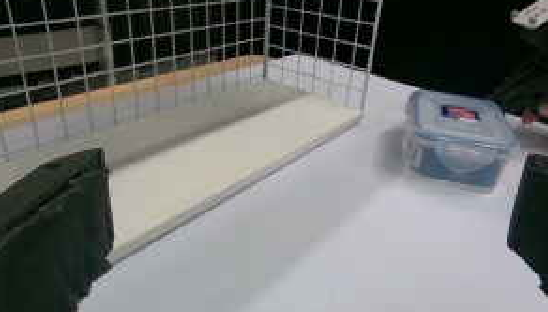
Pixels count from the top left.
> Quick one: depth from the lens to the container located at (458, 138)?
~358 mm
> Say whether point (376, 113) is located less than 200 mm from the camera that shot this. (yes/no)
no
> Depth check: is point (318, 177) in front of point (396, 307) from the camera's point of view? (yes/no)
no
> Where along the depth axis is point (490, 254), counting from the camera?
~301 mm
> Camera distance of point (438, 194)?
~368 mm
